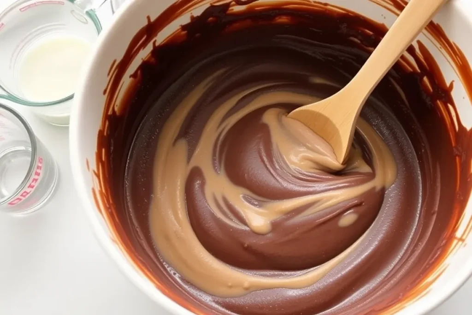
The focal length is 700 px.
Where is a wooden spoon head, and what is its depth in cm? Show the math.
Location: (330, 123)
Endpoints: (307, 104), (351, 142)
Size in the image = sqrt((351 - 307)**2 + (142 - 104)**2) = 58 px
Physical size ~ 3.7 cm
Depth = focal length * physical size / size in the image = 700 * 3.7 / 58 = 44.7 cm
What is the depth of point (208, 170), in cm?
46.0
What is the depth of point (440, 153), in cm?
44.2
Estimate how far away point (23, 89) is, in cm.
46.0
